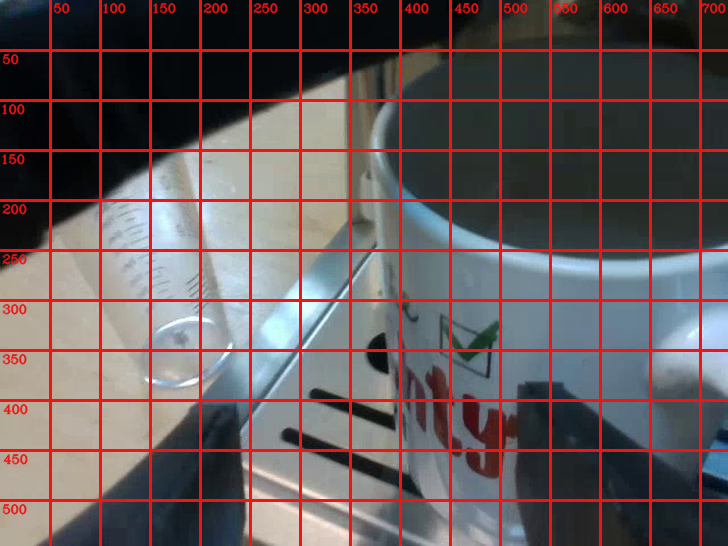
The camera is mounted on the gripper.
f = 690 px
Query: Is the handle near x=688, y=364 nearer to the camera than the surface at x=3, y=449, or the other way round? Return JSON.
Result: {"value": "handle near x=688, y=364"}
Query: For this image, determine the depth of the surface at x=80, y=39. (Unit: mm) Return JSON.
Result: {"value_mm": 69}
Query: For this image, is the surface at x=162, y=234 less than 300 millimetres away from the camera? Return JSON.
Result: {"value": true}
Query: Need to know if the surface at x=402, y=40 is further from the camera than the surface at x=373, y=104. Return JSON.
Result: {"value": false}
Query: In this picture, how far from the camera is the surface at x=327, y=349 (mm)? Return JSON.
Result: {"value_mm": 222}
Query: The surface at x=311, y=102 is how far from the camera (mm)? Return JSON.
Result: {"value_mm": 458}
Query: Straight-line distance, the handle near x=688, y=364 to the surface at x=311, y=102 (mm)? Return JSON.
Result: {"value_mm": 381}
